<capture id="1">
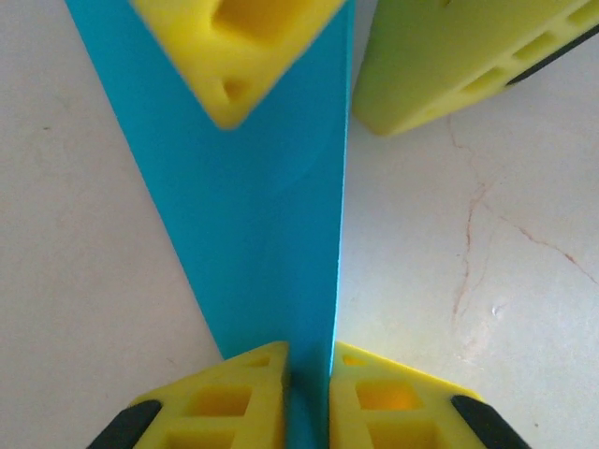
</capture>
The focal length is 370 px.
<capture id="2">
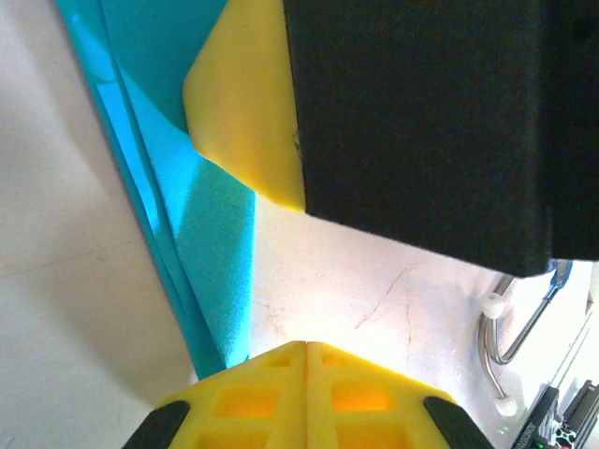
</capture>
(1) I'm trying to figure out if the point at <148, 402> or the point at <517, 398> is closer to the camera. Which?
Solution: point at <148, 402>
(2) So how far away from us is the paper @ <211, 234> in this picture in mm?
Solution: 90
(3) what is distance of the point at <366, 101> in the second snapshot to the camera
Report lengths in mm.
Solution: 44
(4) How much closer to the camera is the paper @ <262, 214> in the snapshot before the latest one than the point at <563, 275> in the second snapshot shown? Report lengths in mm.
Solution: 197
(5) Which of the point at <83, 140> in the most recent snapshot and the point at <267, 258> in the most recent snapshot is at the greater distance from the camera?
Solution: point at <267, 258> in the most recent snapshot
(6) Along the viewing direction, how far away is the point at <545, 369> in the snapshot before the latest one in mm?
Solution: 108
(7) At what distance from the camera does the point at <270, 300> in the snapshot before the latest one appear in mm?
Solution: 99
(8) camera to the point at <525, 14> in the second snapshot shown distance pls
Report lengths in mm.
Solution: 33
